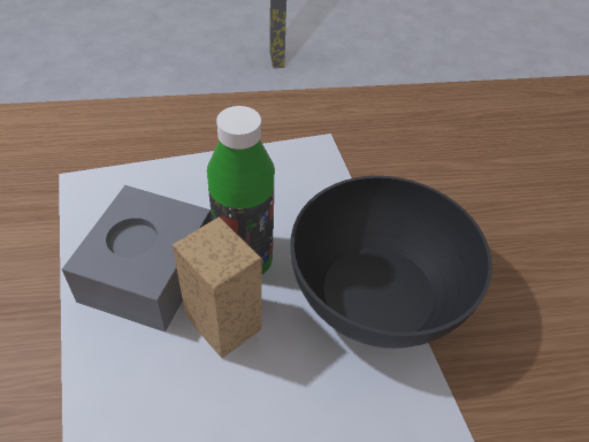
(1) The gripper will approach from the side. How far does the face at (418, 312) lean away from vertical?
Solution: Roughly 90°
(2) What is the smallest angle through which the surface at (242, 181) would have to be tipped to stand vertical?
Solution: Roughly 22°
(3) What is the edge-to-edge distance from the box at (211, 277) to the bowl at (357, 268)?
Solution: Roughly 1.1 inches
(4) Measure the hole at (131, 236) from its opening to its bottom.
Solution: Roughly 0.3 inches
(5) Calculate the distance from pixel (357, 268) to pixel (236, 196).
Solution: Roughly 5.7 inches
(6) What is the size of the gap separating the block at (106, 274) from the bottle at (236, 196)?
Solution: Roughly 0.2 inches
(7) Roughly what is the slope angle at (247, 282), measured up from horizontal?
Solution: Roughly 90°
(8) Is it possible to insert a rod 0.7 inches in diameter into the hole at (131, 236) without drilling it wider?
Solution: Yes
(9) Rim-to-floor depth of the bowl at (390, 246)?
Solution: Roughly 2.4 inches
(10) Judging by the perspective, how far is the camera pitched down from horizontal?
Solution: Roughly 49°
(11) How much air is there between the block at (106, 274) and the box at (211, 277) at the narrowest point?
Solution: Roughly 0.4 inches
